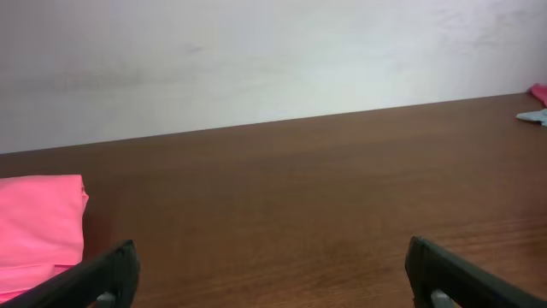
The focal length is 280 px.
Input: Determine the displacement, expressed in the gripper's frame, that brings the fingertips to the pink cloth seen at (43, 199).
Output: 27.1 centimeters to the left, then 11.7 centimeters down, then 19.4 centimeters forward.
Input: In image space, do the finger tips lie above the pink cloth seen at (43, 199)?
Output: No.
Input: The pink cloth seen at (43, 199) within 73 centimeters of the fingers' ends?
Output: Yes.
